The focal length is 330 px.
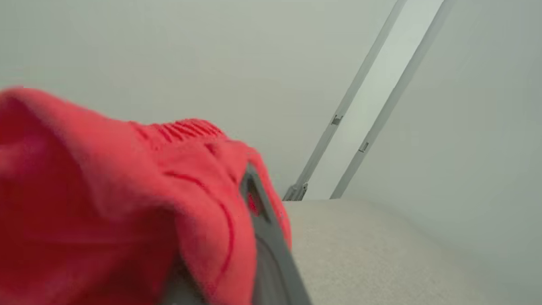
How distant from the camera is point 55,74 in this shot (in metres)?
0.478

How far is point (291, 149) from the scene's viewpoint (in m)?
0.940

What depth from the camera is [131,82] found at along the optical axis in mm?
583

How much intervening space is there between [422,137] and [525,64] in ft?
0.806

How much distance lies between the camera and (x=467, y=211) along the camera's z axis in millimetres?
763

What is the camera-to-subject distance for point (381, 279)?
423 millimetres

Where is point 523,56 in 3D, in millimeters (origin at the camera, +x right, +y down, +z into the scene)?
(517, -198, 711)

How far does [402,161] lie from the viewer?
863 mm

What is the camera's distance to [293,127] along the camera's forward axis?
919 mm

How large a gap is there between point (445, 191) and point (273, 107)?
452 millimetres

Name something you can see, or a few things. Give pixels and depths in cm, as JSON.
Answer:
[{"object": "seat", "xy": [413, 292], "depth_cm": 42.7}]

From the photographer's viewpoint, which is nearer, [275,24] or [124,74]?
[124,74]

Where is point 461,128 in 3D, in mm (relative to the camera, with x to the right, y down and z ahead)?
(431, -54, 788)

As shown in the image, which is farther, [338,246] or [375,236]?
[375,236]

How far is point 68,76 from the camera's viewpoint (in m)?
0.495

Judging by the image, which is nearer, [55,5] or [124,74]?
[55,5]

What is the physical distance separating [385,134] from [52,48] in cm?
77.9

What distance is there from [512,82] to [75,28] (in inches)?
33.07
